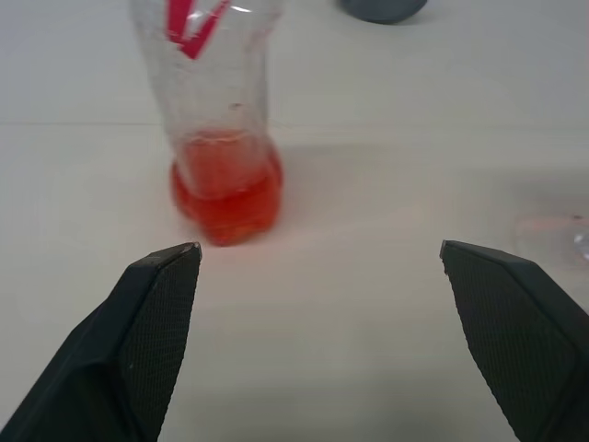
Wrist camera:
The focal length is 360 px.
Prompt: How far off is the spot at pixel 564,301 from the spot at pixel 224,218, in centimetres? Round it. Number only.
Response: 14

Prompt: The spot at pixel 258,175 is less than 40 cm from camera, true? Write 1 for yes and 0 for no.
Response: 1

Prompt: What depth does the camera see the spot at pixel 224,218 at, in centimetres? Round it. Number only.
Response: 18

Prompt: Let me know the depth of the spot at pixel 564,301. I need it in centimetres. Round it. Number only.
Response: 7

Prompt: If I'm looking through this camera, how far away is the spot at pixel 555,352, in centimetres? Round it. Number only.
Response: 6

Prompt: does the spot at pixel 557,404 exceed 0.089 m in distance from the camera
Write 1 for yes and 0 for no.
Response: 0

